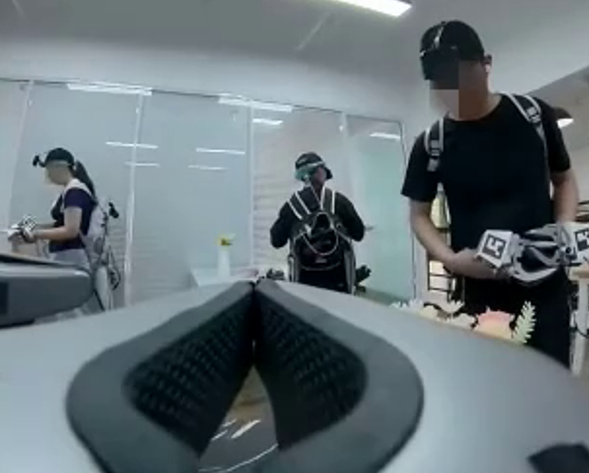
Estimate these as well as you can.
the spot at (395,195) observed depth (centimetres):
354
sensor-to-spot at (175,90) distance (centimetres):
243
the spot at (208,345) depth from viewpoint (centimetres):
9
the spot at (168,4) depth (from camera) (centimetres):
231
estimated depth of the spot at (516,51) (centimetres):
213
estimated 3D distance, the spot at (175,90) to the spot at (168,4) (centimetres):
111
